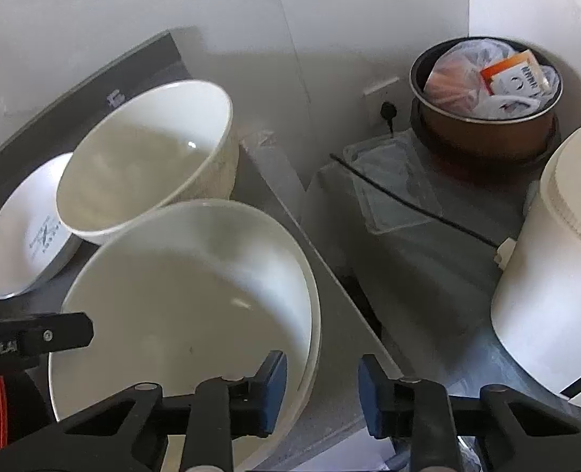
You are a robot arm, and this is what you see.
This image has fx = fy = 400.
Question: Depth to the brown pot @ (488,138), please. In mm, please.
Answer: I'd say 480 millimetres.

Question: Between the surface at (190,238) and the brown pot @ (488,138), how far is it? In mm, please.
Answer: My estimate is 433 millimetres.

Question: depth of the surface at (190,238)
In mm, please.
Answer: The surface at (190,238) sits about 228 millimetres away.

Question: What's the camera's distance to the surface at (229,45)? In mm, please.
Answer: Maybe 543 millimetres.

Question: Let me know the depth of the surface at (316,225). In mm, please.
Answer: Its depth is about 689 millimetres.

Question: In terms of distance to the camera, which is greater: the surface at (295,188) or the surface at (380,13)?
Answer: Probably the surface at (295,188).

